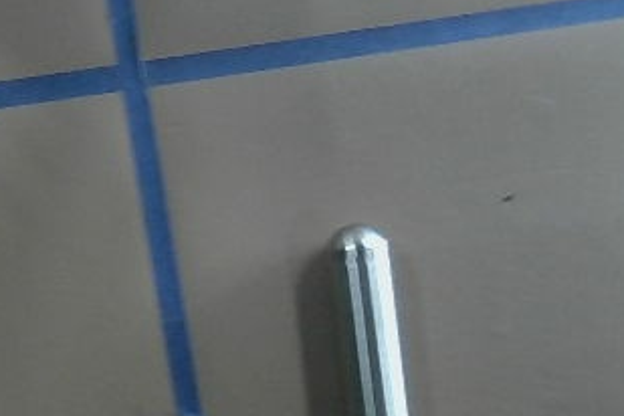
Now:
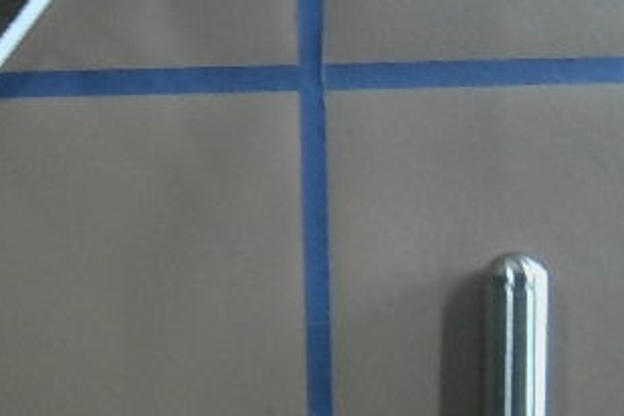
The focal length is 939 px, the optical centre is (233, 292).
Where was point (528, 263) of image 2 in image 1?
[365, 234]
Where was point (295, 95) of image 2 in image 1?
[118, 95]
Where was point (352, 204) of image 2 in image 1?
[190, 197]
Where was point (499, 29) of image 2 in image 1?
[312, 5]
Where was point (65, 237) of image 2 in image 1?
out of view
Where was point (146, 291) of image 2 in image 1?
out of view
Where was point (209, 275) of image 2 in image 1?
[56, 286]
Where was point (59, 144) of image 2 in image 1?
out of view
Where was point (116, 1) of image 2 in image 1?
out of view
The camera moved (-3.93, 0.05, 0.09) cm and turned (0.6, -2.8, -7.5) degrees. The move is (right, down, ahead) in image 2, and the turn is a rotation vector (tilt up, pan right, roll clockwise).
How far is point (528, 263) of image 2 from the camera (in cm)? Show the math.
Match in image 1: (365, 234)
Lens distortion: small
Corrected for the turn = (365, 234) rotated by (-0.6, 2.8, 7.5) degrees = (418, 264)
Shift in x = 418 - 528 = -110 px
Pixels from centre = 418 - 233 = 185 px
Depth = (focal length × move right - pixels from centre × move ahead) / shift = (939 × (-3.93) - 185 × 0.09) / (-110) = (-3690.27 - 16.65) / (-110) = -3706.92 / (-110) = 33.7 cm
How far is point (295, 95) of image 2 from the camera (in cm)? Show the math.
Match in image 1: (118, 95)
Lens distortion: small
Corrected for the turn = (118, 95) rotated by (-0.6, 2.8, 7.5) degrees = (190, 96)
Shift in x = 190 - 295 = -105 px
Pixels from centre = 190 - 233 = -43 px
Depth = (focal length × move right - pixels from centre × move ahead) / shift = (939 × (-3.93) - (-43) × 0.09) / (-105) = (-3690.27 - (-3.87)) / (-105) = -3686.4 / (-105) = 35.1 cm
